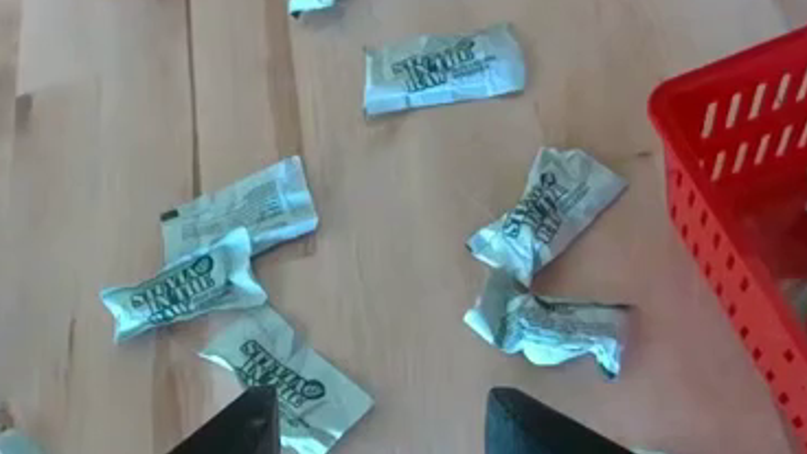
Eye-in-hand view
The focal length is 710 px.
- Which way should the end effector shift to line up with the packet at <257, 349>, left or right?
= left
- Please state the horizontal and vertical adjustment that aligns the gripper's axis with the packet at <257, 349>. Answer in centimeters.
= 3.2 left; 4.8 down
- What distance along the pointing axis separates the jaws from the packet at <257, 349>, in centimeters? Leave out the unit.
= 13.0
